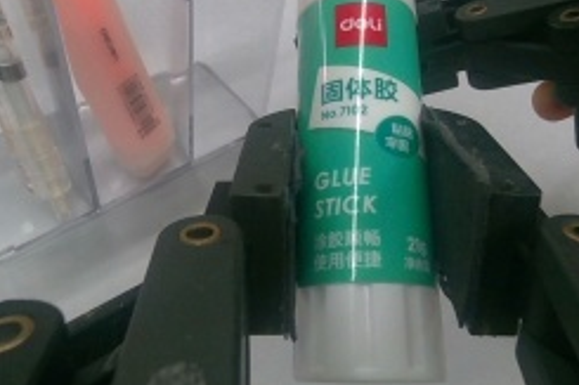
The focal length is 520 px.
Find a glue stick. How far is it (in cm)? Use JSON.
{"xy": [367, 294], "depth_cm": 7.5}
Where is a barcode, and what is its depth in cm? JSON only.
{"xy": [131, 88], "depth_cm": 16.4}
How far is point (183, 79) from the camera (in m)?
0.18
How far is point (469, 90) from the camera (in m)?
0.28
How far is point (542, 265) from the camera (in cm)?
6.2
